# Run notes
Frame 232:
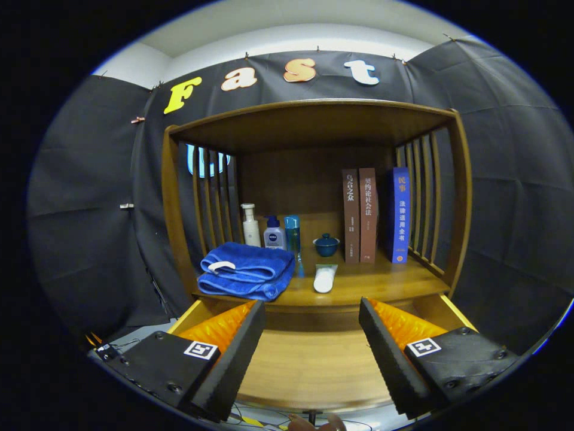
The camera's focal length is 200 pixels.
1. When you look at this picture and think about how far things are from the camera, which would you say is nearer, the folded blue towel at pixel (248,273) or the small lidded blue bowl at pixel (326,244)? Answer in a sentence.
That's the folded blue towel.
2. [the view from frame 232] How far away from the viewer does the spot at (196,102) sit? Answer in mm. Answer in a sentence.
That's 943 millimetres.
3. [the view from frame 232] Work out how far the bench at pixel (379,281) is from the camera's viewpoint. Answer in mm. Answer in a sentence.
It's roughly 350 millimetres from the lens.
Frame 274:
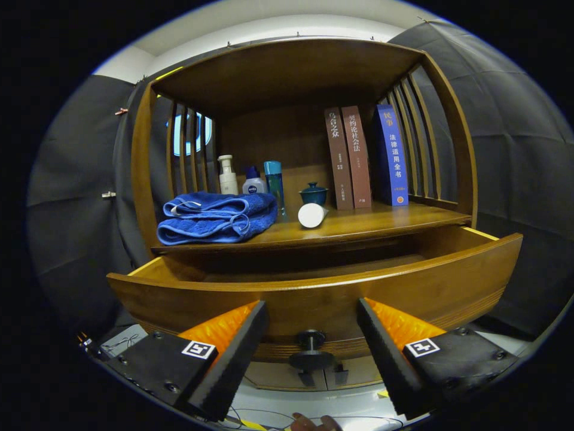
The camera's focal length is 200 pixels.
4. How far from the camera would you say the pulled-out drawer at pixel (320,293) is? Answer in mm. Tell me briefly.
132 millimetres from the camera.
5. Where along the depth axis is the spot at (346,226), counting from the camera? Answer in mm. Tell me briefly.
276 millimetres.
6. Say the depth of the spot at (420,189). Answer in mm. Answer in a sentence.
It's about 377 millimetres away.
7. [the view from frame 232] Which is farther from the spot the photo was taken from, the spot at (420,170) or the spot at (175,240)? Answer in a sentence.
The spot at (420,170) is the farther one.
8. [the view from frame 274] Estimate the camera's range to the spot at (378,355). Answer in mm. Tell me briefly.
Roughly 70 millimetres from the viewpoint.
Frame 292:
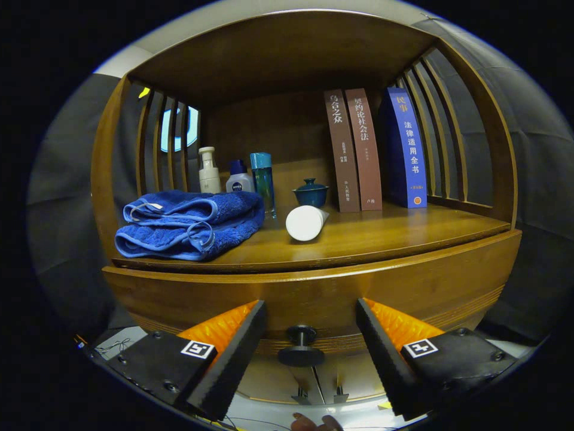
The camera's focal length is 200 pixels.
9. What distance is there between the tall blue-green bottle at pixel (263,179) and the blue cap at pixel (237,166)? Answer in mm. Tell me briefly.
About 81 millimetres apart.
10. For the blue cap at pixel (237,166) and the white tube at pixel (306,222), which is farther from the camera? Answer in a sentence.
I'd go with the blue cap.
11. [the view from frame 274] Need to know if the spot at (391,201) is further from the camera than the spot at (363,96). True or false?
false
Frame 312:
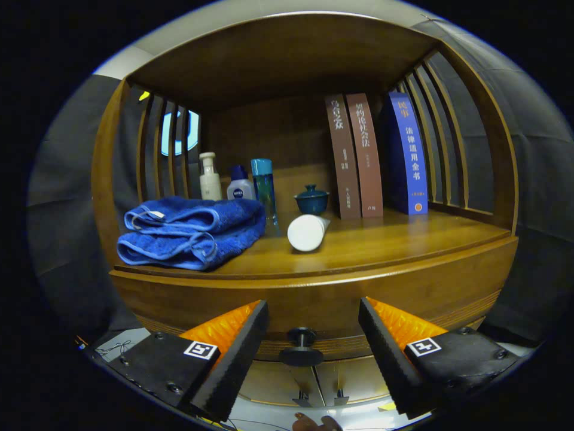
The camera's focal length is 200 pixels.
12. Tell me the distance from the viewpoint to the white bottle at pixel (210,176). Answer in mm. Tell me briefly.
Looks like 388 millimetres.
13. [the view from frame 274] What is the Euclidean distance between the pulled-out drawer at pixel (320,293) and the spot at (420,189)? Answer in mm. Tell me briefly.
approx 400 millimetres
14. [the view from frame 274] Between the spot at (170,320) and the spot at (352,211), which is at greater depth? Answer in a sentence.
It's the spot at (352,211).
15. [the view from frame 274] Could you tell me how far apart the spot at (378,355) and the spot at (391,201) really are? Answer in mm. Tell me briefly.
About 380 millimetres.
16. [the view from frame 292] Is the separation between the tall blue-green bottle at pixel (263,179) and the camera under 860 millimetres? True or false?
true
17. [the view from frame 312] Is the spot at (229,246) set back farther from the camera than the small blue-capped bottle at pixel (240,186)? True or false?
false
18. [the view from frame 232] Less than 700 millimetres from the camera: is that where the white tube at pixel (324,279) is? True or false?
true
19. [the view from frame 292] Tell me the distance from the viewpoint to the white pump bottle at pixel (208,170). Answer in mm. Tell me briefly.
Depth: 385 millimetres.
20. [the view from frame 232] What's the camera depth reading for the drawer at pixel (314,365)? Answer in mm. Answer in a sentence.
The drawer at pixel (314,365) sits about 250 millimetres away.
